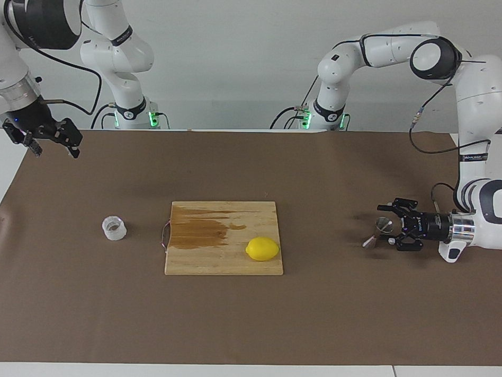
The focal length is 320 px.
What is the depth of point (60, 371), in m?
0.769
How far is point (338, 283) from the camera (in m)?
0.900
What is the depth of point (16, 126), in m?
0.627
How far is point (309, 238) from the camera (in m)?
0.985
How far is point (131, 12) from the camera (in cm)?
149.5
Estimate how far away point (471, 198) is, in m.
0.853
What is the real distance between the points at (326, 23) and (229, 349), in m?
1.485
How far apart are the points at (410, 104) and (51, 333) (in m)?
2.110
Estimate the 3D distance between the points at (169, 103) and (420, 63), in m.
1.364
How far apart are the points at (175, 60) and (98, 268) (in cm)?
118.7
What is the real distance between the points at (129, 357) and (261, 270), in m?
0.397
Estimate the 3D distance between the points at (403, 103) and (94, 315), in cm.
198.0
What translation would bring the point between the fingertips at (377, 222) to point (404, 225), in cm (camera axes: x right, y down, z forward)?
5.9, 0.4, -3.0
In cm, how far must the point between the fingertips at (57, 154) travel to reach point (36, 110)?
15.4
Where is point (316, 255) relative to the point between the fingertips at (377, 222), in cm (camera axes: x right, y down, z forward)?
-15.9, 10.2, 4.4
